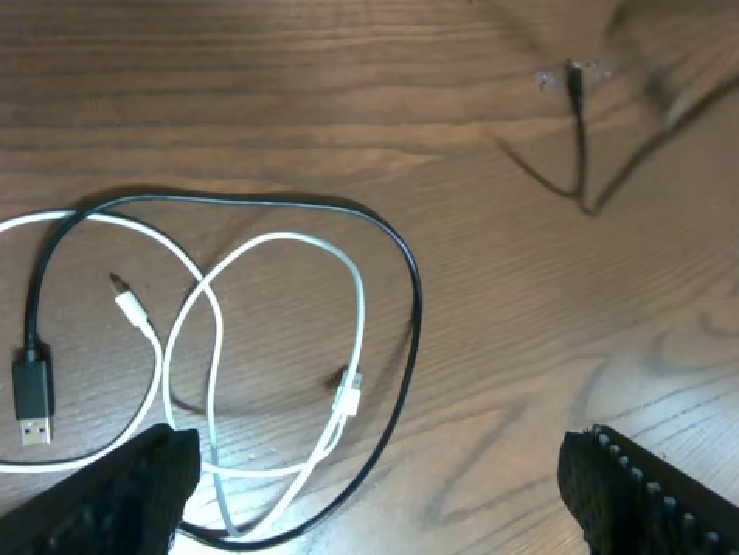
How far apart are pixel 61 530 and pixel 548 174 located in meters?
0.372

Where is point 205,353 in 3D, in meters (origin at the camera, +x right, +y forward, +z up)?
(-0.087, 0.271, -0.041)

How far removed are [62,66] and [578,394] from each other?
388 millimetres

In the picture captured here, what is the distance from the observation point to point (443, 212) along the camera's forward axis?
13.17 inches

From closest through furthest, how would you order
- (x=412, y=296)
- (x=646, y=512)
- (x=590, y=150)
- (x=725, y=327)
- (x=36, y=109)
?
(x=646, y=512), (x=36, y=109), (x=412, y=296), (x=590, y=150), (x=725, y=327)

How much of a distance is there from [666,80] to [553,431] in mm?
320

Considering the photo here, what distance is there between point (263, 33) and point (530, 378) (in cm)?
28.6

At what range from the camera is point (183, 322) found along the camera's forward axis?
26.7cm

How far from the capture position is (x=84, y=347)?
0.814 feet

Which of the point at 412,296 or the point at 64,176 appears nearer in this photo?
the point at 64,176

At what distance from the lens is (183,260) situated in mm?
266

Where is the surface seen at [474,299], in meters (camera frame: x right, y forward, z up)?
(0.072, 0.343, -0.015)

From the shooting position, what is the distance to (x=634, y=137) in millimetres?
413

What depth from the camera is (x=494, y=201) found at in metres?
0.352

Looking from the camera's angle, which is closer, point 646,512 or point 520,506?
point 646,512

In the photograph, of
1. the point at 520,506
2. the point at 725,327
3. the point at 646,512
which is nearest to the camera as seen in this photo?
the point at 646,512

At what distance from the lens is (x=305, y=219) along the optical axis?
11.61 inches

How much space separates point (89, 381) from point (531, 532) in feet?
1.015

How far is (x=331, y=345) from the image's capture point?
30.0cm

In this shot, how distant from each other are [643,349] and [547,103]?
0.216 m

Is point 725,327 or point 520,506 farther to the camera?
point 725,327

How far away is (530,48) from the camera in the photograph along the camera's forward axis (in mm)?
369

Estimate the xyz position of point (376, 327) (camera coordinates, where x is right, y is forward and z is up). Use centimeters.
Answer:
(0.5, 31.3, -3.1)
